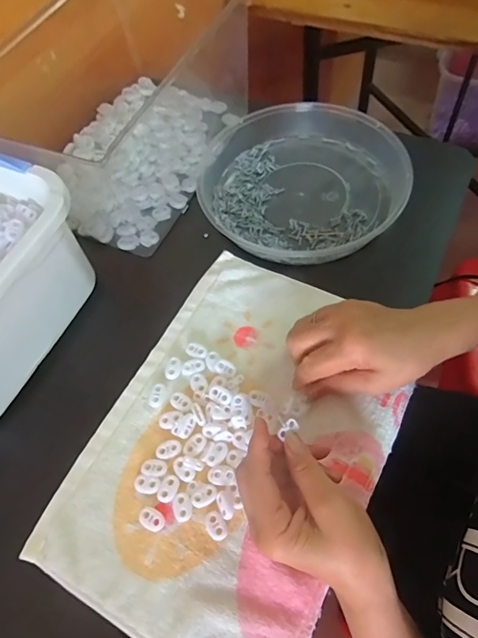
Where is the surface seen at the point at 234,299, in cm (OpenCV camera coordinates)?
(-0.3, -1.8, 43.3)

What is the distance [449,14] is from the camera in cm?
69.5

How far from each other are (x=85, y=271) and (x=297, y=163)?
0.289 metres

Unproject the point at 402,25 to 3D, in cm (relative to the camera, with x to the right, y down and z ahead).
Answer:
(27.0, -47.4, 69.6)

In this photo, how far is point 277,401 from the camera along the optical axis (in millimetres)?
369

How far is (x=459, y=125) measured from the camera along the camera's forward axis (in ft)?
5.389

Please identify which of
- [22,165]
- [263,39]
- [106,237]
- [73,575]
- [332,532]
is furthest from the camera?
[263,39]

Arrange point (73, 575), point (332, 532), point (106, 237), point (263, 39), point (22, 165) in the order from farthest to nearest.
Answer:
point (263, 39)
point (106, 237)
point (22, 165)
point (73, 575)
point (332, 532)

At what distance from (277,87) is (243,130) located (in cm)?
114.1

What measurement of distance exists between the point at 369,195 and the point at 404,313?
0.215 metres

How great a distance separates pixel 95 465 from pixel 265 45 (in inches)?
55.85

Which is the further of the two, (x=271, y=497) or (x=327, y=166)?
(x=327, y=166)

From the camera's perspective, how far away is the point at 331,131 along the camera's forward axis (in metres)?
0.539

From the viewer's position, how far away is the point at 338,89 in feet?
4.916

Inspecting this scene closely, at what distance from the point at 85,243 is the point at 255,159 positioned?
233 mm

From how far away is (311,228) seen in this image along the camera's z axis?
1.551ft

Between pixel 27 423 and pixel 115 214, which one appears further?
pixel 115 214

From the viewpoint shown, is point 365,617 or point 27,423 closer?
point 365,617

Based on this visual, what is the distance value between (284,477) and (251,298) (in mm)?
189

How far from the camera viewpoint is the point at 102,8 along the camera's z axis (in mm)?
557

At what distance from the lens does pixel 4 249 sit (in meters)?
0.399

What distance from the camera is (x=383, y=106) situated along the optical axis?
1.554m

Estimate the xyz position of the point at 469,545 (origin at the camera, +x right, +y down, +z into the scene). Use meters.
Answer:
(0.167, 0.164, 0.277)
